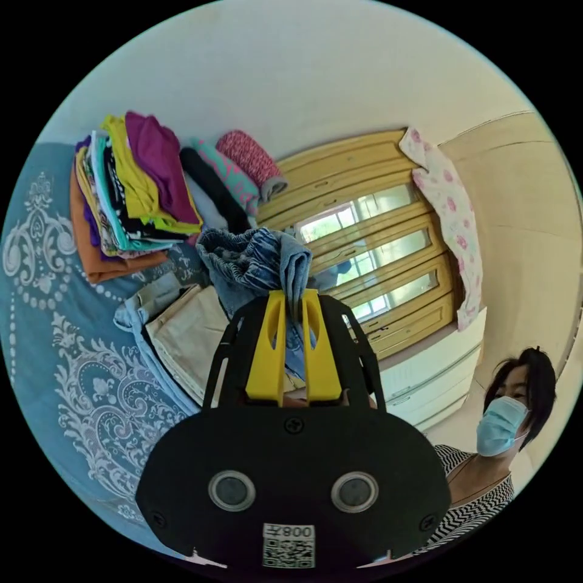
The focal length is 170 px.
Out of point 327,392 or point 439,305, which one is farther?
point 439,305

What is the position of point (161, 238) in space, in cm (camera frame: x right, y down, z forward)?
(-43.2, -19.2, 43.2)

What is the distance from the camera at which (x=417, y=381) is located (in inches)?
69.58

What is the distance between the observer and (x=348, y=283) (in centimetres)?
154.2

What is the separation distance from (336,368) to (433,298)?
2172 mm

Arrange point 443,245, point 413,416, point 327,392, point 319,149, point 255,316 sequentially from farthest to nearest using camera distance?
point 413,416 > point 443,245 > point 319,149 > point 255,316 > point 327,392

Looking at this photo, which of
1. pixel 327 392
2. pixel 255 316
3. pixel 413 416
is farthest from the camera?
pixel 413 416

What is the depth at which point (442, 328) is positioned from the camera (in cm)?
167.3

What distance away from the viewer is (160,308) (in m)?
0.430

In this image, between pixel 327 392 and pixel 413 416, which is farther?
pixel 413 416

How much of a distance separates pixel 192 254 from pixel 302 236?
3.037ft

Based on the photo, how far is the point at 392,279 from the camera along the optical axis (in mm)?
1521

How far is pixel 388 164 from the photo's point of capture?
1.151 meters

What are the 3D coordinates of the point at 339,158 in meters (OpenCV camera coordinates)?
(0.386, -1.196, 1.141)

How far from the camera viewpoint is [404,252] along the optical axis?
1.450 meters

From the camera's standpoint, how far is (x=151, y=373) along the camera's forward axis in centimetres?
36.4

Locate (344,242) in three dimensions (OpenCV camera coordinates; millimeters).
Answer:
(435, -486, 1405)

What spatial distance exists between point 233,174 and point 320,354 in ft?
2.969

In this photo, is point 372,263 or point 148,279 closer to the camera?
point 148,279

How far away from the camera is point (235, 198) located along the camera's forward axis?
73.2 centimetres

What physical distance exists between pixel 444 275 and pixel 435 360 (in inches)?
42.92

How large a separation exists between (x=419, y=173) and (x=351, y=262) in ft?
4.051

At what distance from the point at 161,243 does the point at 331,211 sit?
1271 millimetres
